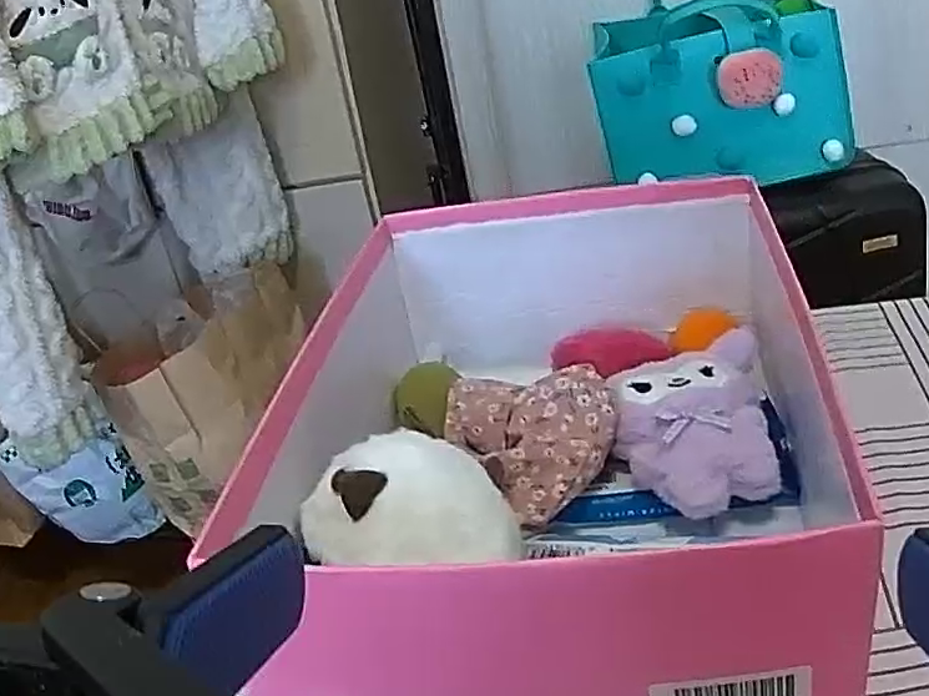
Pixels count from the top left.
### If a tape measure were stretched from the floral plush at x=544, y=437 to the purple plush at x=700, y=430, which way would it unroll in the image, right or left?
right

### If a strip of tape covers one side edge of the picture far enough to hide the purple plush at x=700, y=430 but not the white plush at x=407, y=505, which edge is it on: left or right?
right

